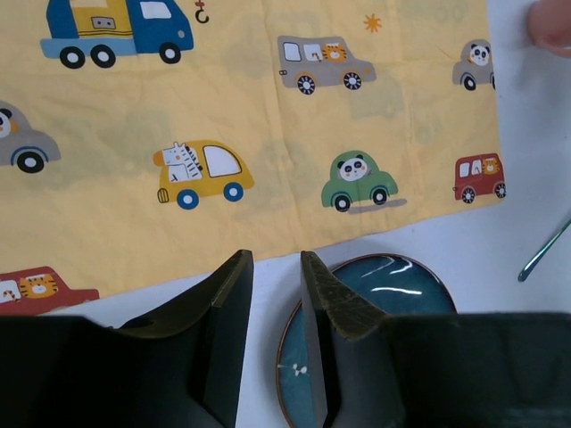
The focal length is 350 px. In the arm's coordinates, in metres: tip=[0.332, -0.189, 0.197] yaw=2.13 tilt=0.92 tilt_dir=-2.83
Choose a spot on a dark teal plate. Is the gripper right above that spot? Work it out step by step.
Dark teal plate: pixel (395, 283)
Going straight down, the gripper lands at: (219, 235)
Error right in the image ≈ 0.178 m
Error up in the image ≈ -0.053 m
Image right, in the arm's axes = (cos(yaw), sin(yaw)) = (cos(2.13), sin(2.13)) = (-0.531, 0.848)
Image up, in the arm's axes = (-sin(yaw), cos(yaw)) = (-0.848, -0.531)
Move = error right · image right + error up · image up = 0.178 · (-0.531, 0.848) + (-0.053) · (-0.848, -0.531) = (-0.050, 0.179) m
Goal = tip + move = (0.332, -0.189) + (-0.050, 0.179) = (0.282, -0.010) m
Distance to move = √((-0.050)² + 0.179²) = 0.186 m
Lined up (within 0.02 m)? 0.186 ≥ 0.02, so no
